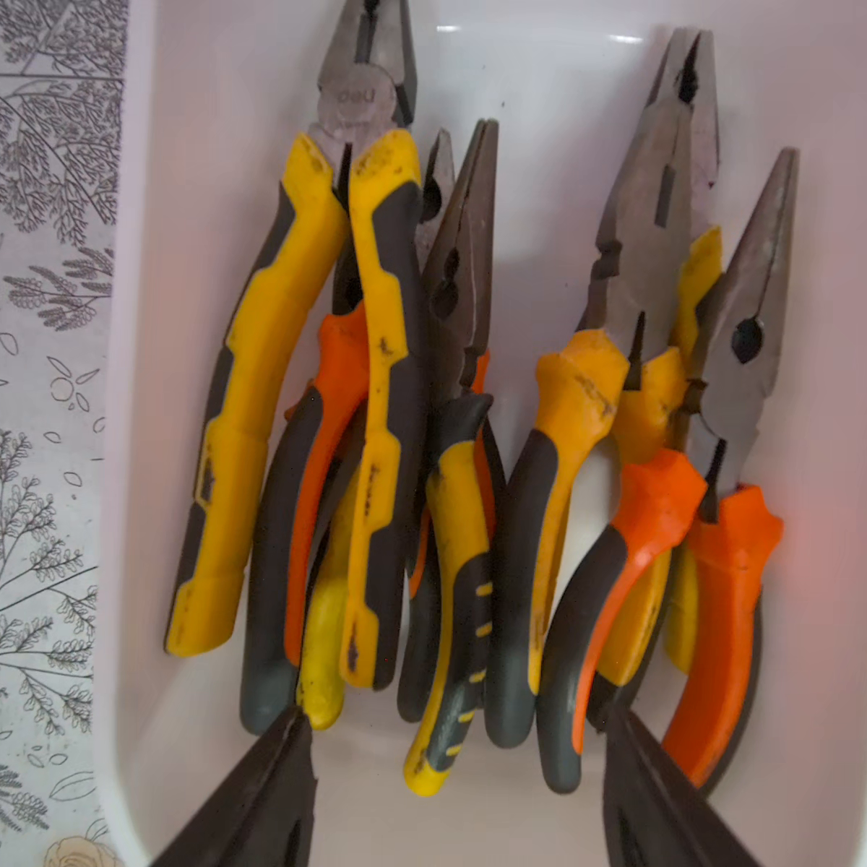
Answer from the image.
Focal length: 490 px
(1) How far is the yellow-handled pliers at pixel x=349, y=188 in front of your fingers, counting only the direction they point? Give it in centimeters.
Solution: 7.5 centimeters
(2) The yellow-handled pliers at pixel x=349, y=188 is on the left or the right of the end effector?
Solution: left
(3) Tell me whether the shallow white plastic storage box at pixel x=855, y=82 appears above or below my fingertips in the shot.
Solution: above
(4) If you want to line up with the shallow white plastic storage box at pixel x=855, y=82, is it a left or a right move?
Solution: right
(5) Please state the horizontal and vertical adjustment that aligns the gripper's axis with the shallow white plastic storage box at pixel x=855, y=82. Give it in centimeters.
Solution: right 8.5 centimeters, up 10.7 centimeters
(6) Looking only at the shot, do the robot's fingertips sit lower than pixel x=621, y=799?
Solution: no
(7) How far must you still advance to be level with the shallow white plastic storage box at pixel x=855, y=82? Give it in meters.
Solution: 0.067 meters
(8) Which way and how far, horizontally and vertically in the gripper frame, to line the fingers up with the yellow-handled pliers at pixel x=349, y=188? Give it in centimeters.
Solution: left 3.0 centimeters, up 8.8 centimeters
